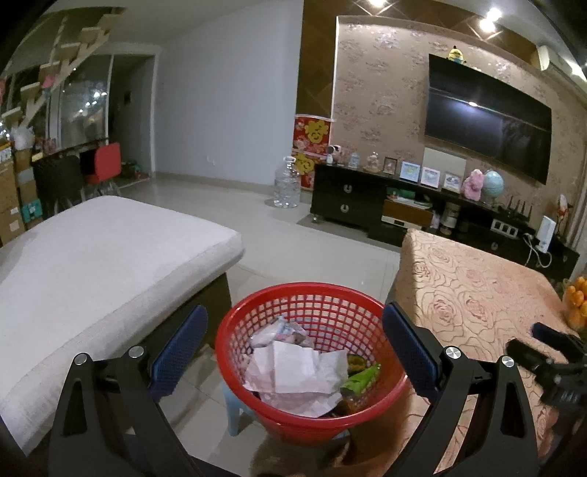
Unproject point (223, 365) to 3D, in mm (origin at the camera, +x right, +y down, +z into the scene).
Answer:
(-63, 109, 177)

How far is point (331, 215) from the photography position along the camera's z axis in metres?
1.56

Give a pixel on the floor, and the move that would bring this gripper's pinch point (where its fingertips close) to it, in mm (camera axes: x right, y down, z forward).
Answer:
(294, 239), offset (3, -67, 1301)

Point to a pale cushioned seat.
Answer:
(92,264)

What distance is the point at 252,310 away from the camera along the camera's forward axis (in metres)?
0.28

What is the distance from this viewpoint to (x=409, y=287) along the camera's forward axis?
0.45 meters

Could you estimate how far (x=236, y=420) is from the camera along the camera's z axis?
366mm

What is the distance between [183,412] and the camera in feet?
1.47

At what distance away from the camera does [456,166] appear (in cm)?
136.6

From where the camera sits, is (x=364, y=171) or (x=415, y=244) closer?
(x=415, y=244)

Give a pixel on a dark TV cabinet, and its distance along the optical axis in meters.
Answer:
[367, 206], 1.443 meters

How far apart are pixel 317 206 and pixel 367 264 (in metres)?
0.58

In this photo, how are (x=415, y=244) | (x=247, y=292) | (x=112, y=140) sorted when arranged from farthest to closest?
1. (x=112, y=140)
2. (x=247, y=292)
3. (x=415, y=244)

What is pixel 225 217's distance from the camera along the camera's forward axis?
167.1 cm

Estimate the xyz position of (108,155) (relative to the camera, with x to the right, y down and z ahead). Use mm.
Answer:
(-1687, -814, 1435)

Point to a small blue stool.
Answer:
(235, 407)

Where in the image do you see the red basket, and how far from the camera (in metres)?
[312,305], 0.316 metres

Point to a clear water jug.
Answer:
[287, 184]

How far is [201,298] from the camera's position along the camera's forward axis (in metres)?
0.47

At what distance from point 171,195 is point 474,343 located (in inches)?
101.20

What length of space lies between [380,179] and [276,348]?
4.411ft

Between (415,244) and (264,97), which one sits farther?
(264,97)

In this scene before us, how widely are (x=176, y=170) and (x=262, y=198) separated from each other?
1575 millimetres
